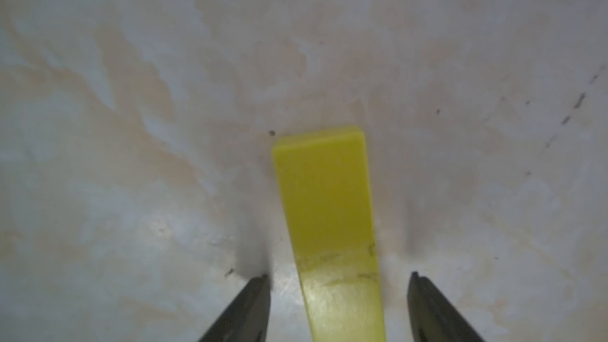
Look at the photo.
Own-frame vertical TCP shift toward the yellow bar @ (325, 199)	up
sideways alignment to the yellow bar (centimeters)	left 0.2
